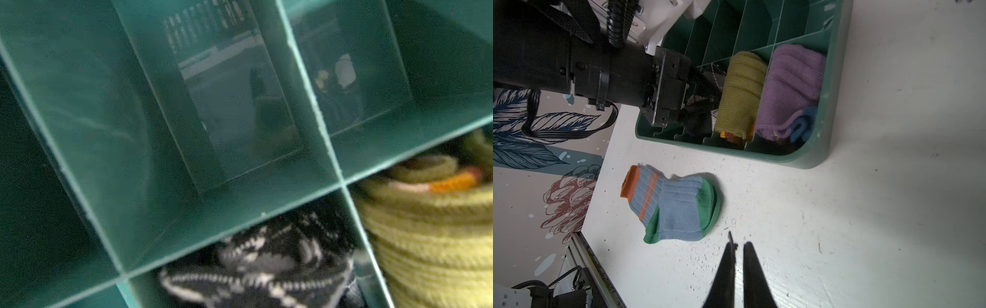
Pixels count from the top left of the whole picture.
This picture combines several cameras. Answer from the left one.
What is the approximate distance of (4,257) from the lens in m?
0.11

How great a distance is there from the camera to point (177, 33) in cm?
12.3

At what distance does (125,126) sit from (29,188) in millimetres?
64

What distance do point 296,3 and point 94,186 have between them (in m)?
0.11

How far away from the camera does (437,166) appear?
5.7cm

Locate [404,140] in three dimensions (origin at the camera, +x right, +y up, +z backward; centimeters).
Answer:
(4.6, 0.4, -6.6)

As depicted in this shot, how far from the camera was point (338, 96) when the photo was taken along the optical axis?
0.12 metres

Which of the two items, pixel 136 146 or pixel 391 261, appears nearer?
pixel 391 261

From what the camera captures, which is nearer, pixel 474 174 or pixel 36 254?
pixel 474 174

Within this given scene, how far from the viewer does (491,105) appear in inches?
2.31

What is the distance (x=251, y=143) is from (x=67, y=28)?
0.250 feet

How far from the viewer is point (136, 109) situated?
108mm

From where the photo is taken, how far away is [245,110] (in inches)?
4.87

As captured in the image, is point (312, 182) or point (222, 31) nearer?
point (312, 182)

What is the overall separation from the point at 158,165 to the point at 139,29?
6.3cm

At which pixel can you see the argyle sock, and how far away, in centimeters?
[267, 288], 5.9 centimeters

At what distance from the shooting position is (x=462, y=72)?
0.253 ft

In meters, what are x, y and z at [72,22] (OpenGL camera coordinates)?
(-0.056, 0.040, -0.091)
